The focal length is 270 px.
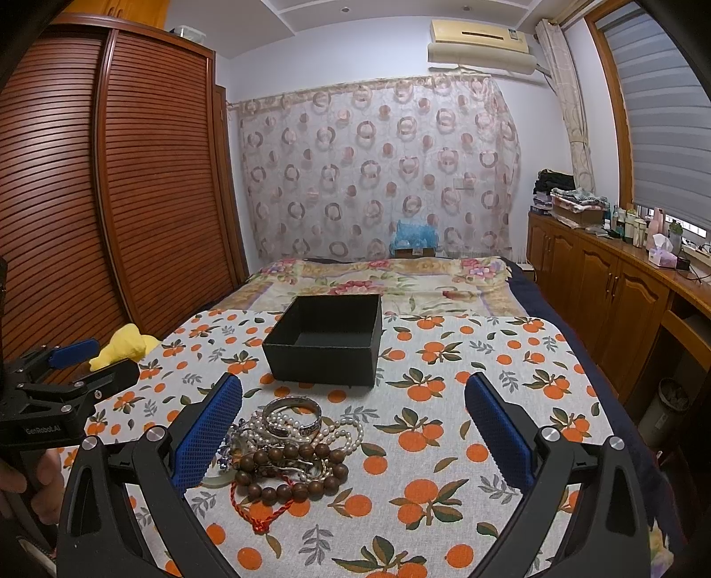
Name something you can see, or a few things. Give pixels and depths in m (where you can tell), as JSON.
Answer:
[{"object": "engraved silver band", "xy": [293, 415]}, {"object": "open black box", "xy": [326, 340]}, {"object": "pearl strand", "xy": [342, 434]}, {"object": "red cord", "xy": [262, 511]}, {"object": "orange-print cloth", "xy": [444, 400], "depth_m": 0.273}, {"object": "pale bangle", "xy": [218, 478]}]

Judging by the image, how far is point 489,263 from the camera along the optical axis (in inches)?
54.30

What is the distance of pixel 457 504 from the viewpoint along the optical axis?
16.3cm

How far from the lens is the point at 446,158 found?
6.006 feet

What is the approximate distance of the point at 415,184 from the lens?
1.98 m

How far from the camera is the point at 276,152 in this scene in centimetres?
200.6

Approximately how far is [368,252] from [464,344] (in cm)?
197.2

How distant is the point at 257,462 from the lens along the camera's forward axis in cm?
20.0

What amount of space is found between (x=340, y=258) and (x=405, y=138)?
44.95 inches

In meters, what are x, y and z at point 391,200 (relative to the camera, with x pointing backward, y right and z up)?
(-2.067, 0.295, 0.786)

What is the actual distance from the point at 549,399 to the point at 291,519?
11.39 inches

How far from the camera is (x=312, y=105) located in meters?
1.80

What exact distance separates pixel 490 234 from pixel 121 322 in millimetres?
2379

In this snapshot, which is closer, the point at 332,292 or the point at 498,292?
the point at 498,292

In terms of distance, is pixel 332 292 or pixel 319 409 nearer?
pixel 319 409

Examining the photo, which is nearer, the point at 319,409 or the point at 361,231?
the point at 319,409

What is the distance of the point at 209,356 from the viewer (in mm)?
386

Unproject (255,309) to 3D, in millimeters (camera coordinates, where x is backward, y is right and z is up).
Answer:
(-1103, -413, -41)
